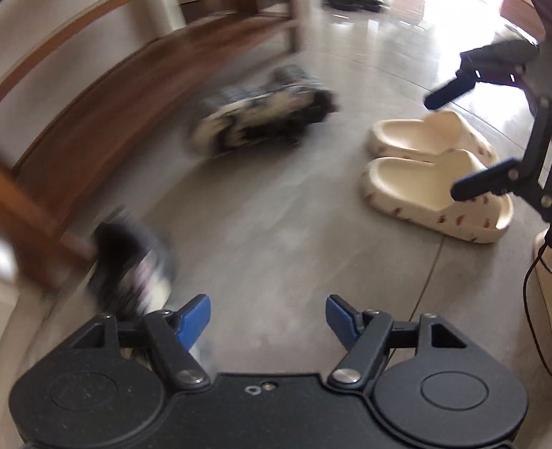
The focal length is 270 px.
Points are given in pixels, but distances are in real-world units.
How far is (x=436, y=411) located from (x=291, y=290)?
23.1 centimetres

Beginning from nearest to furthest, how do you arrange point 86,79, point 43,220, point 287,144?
point 43,220, point 287,144, point 86,79

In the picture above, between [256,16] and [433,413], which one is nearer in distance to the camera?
[433,413]

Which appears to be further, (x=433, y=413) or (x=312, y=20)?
(x=312, y=20)

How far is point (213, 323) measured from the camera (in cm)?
25.8

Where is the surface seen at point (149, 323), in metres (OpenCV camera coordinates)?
(-0.044, 0.034, 0.082)

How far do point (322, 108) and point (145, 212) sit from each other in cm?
27.6

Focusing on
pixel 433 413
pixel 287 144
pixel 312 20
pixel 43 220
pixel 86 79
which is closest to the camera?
pixel 433 413

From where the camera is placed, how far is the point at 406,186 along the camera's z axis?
1.004 ft

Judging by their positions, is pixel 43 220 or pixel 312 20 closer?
pixel 43 220

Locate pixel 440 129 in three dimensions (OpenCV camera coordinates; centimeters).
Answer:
(25.8, -15.3, 34.4)

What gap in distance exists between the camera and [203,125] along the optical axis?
262 millimetres

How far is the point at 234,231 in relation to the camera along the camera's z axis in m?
0.308

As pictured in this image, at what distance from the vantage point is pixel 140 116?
0.289 m

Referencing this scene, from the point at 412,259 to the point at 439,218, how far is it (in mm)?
60

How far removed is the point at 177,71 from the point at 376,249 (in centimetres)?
37.1

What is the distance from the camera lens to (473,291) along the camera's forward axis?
9.64 inches

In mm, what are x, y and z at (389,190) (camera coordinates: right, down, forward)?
(132, -41, 293)

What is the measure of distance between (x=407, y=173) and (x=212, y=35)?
1.457ft

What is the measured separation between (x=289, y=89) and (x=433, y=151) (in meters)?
0.231

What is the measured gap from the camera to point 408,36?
587 millimetres

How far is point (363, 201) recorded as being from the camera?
313 mm

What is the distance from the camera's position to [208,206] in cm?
32.8
